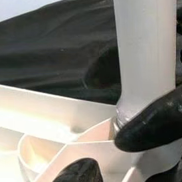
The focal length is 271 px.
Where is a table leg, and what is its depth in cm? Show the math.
Pixel: (143, 46)
Edges: (118, 48), (175, 48)
Size in pixels = 175 - 118 = 57 px
True size ≈ 3.4 cm
Depth = focal length · true size / size in pixels = 271 · 3.4 / 57 = 16.2 cm
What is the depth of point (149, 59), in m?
0.155
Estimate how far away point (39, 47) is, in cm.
39.3
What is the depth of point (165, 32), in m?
0.148
